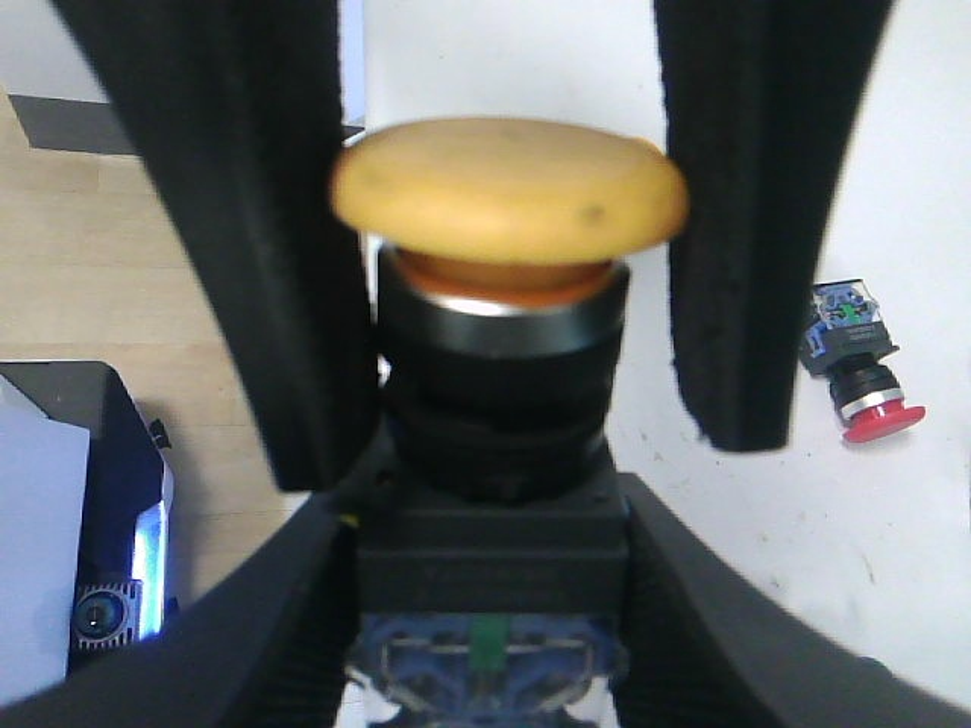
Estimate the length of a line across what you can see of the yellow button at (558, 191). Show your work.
Physical size ≈ 3.5 cm
Endpoints: (331, 191), (686, 191)
Apparent size = 686 − 331 = 355 px
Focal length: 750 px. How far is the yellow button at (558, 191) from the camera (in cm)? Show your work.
Distance from the camera = focal length × physical size / apparent size = 750 × 3.5 / 355 = 7.4 cm
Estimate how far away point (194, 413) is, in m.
1.067
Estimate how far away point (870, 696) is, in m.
0.061
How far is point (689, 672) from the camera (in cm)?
7.3
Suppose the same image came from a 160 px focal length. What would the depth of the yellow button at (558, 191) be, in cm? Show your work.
Distance from the camera = focal length × physical size / apparent size = 160 × 3.5 / 355 = 1.6 cm
